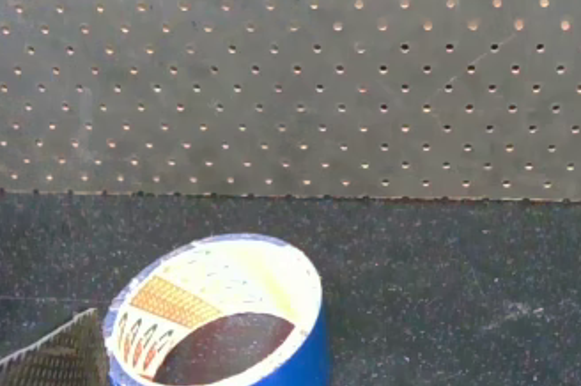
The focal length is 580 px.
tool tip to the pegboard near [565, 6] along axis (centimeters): 25
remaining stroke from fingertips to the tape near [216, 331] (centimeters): 14
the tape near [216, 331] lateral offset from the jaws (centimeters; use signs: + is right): -8
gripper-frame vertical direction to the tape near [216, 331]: down
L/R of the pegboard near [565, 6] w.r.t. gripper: right
